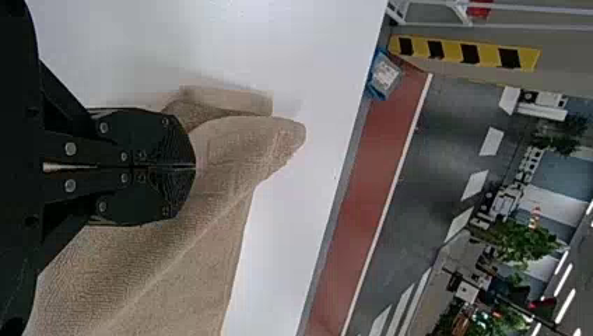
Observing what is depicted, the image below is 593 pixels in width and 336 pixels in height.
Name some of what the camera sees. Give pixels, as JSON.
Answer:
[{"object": "towel", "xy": [168, 252]}]

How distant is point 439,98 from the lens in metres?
3.036

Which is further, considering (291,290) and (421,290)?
(421,290)

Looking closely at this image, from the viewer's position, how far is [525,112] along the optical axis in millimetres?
7267

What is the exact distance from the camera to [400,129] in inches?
101.35

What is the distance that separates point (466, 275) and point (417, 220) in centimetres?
563.5

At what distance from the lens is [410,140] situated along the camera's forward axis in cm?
282.2

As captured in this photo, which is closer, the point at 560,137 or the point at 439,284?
the point at 439,284

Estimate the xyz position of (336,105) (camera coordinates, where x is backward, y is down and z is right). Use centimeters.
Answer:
(-37.7, -7.6, 4.9)

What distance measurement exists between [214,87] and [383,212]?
9.502 ft

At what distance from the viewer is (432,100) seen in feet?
9.590

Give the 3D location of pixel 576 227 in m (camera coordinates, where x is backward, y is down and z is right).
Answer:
(-11.647, 2.361, 10.875)

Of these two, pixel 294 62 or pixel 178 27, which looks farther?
pixel 294 62

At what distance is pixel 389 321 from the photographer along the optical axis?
483.7 cm

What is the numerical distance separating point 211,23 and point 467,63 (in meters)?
1.822

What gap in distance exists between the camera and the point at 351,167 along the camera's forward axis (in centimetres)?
215.4

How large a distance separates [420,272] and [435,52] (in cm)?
467.2

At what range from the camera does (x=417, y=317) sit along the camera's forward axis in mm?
6490
